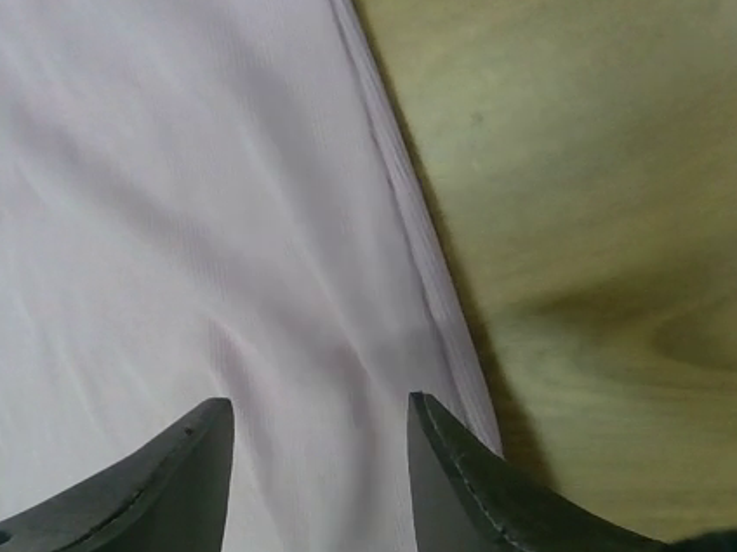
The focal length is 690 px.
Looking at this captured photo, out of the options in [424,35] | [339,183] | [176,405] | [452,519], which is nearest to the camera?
[452,519]

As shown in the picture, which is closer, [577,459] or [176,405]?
[577,459]

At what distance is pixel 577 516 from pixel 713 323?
0.09m

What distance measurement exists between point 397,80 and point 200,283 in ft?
0.31

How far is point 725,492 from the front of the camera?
0.529ft

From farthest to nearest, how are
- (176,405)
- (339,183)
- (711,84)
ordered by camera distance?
(176,405) > (339,183) > (711,84)

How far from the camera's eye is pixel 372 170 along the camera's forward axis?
0.19m

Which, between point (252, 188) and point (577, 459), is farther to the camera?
point (252, 188)

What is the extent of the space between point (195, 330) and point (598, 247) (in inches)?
5.38

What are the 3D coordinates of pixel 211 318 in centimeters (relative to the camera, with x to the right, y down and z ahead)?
(-5.3, 1.4, 22.9)

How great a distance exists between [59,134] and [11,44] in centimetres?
3.7

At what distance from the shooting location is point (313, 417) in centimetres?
21.8

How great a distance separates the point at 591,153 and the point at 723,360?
55mm

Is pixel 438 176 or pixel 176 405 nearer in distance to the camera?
pixel 438 176

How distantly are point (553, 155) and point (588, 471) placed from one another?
0.266ft

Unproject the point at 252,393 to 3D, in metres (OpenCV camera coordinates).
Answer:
(-0.039, 0.040, 0.229)

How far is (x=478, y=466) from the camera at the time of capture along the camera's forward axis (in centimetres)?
9.8

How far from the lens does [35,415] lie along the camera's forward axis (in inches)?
11.73

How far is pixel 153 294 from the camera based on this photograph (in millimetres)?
240

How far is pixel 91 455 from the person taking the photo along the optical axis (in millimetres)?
285

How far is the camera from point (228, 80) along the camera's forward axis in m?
0.20

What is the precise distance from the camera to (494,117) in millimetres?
168

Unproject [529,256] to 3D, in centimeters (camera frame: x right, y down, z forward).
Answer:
(3.9, -0.5, 17.2)
